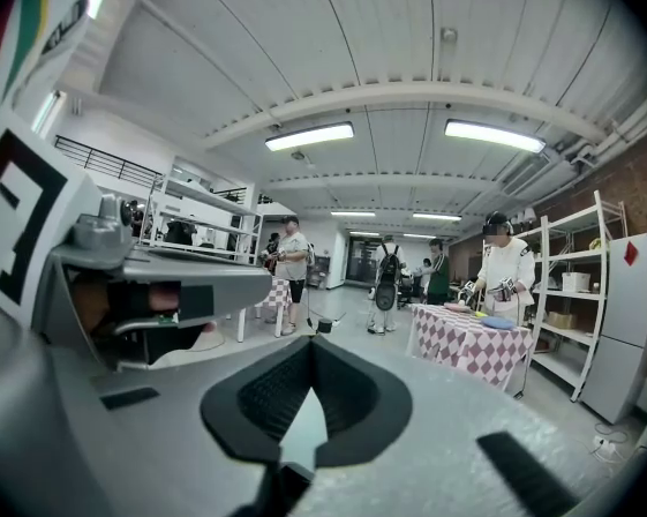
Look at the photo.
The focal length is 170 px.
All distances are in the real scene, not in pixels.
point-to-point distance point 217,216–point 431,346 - 645cm
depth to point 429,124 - 175cm
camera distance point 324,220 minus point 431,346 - 468cm
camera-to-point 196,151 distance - 255cm
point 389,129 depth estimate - 205cm
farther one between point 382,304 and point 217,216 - point 217,216
